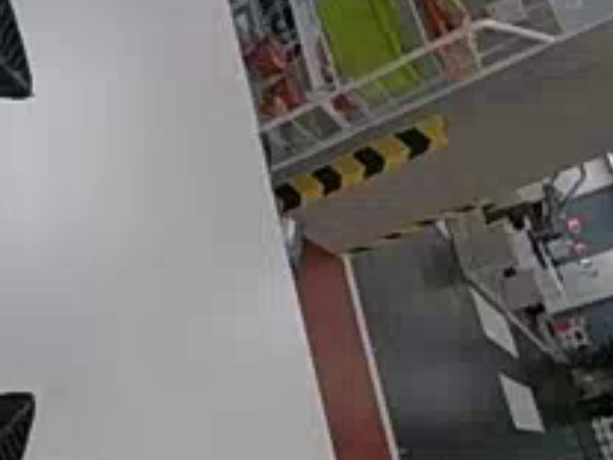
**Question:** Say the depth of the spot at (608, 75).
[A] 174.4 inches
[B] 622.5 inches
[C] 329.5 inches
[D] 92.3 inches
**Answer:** [D] 92.3 inches

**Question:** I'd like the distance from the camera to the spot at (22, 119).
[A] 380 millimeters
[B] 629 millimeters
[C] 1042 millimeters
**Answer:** [A] 380 millimeters

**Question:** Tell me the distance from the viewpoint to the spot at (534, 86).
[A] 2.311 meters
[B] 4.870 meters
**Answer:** [A] 2.311 meters

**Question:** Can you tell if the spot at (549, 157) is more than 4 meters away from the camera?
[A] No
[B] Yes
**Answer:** [A] No

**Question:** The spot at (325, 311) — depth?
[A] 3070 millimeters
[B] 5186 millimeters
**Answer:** [A] 3070 millimeters

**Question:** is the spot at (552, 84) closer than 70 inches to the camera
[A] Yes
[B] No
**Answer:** [B] No

